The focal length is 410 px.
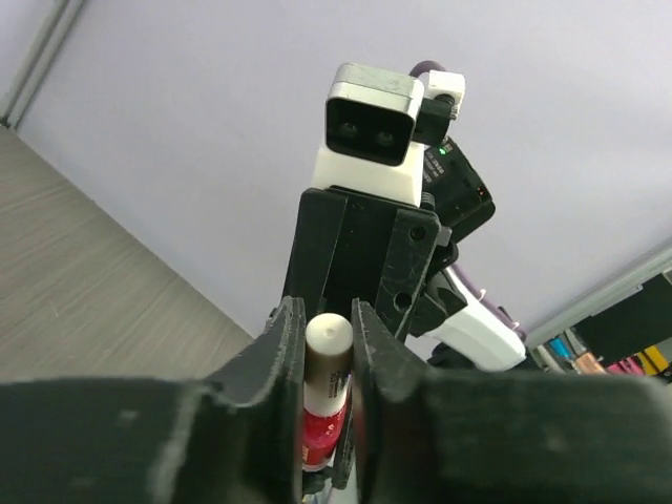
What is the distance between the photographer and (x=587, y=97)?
2.140 feet

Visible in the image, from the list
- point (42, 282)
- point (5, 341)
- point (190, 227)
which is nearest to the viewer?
point (5, 341)

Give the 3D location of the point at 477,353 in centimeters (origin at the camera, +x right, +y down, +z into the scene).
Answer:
(15.1, 10.7, 44.3)

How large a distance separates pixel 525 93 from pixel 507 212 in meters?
0.201

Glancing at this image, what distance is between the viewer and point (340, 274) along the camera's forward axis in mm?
210

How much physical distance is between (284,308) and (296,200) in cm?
66.8

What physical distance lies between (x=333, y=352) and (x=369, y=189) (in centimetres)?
12.2

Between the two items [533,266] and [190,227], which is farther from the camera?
[190,227]

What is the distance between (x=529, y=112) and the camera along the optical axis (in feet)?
2.204

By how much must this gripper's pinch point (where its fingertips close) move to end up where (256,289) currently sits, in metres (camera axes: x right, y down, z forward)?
(-0.166, 0.056, 0.721)

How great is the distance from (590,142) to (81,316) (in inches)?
33.72

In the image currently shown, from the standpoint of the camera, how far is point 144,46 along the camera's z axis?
701 millimetres

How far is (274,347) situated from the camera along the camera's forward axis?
9.5 cm

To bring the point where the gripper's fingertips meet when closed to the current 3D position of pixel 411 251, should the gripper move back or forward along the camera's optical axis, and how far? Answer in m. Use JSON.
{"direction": "forward", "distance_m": 0.047}

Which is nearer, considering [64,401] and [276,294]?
[64,401]

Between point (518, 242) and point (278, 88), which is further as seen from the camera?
point (518, 242)

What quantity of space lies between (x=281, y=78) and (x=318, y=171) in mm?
544

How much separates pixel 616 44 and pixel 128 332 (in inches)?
34.66

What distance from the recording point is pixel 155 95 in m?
0.732

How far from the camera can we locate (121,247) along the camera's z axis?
75.9 cm

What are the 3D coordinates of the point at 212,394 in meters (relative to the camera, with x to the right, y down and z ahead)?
(-0.011, 0.013, 0.037)

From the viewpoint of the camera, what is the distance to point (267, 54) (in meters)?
0.684

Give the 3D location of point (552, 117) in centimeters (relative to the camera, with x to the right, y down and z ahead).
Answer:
(35.4, -22.5, 67.0)

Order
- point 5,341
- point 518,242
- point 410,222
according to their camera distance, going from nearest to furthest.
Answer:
point 410,222 < point 5,341 < point 518,242

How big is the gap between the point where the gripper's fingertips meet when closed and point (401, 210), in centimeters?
7.1

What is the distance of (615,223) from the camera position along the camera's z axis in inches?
28.68

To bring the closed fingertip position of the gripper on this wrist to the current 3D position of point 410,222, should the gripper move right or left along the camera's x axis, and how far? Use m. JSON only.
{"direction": "right", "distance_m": 0.038}
